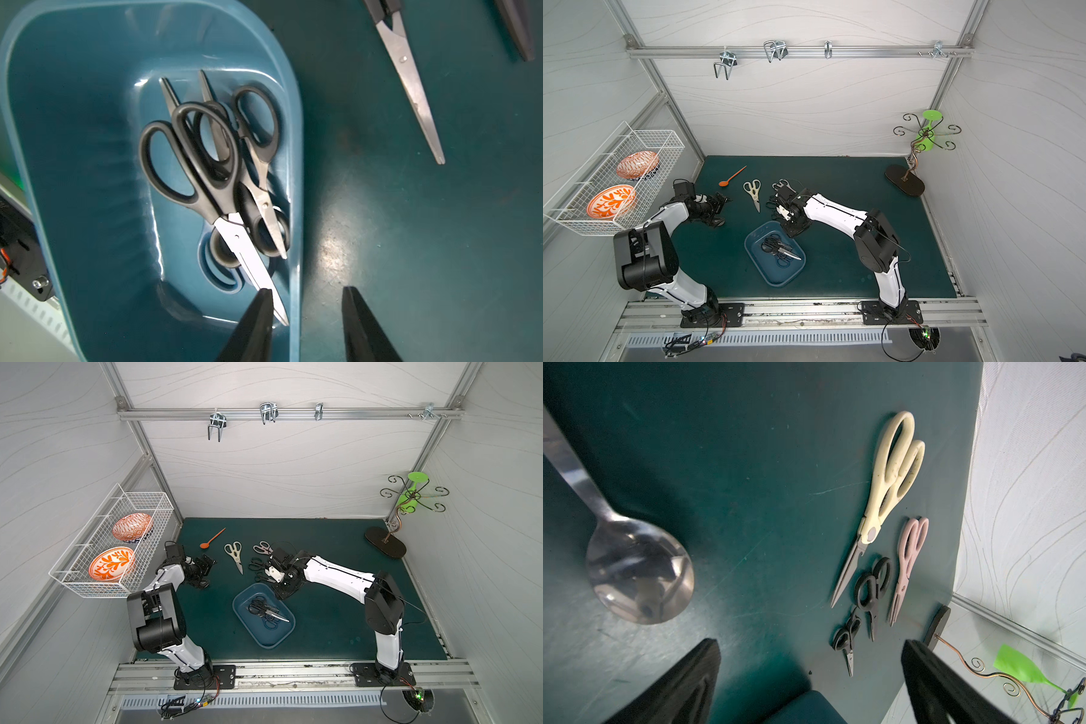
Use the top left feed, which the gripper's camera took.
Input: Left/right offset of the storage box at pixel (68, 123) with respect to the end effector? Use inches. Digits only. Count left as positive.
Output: 5.8
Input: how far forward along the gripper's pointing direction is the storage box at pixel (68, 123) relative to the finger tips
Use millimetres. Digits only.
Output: 75
